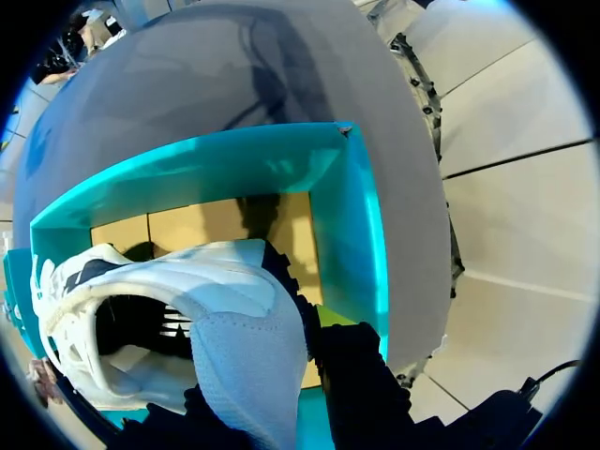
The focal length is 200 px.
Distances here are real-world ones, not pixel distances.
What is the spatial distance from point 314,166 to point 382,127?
18.9 centimetres

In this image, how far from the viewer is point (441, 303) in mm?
265

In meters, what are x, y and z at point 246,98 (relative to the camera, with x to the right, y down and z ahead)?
(-0.073, -0.183, 0.228)

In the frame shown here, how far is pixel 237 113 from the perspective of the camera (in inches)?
8.92

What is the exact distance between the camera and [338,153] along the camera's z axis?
11.8 cm

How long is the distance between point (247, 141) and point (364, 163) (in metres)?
0.06

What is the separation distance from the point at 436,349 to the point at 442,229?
23.8cm

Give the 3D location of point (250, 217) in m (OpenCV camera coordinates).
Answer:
(-0.055, -0.013, 0.224)

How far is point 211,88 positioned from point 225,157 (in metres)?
0.22

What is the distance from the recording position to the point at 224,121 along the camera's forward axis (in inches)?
8.83

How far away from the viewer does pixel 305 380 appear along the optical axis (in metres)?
0.23

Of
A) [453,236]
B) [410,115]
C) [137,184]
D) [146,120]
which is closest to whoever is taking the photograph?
[137,184]

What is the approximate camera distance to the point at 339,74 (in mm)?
246

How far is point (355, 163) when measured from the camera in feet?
0.32

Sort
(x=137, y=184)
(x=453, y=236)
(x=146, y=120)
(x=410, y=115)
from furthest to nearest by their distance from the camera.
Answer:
(x=453, y=236) → (x=410, y=115) → (x=146, y=120) → (x=137, y=184)

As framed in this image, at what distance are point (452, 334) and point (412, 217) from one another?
1354 millimetres

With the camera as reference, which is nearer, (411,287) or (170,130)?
(170,130)

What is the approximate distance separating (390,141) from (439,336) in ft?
1.18

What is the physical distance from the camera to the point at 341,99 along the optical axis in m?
0.24

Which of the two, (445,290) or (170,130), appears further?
(445,290)

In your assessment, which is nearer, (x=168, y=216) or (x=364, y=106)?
(x=168, y=216)

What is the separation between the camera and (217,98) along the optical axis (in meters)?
0.22

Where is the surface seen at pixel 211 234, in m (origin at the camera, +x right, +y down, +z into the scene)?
(-0.102, 0.006, 0.218)
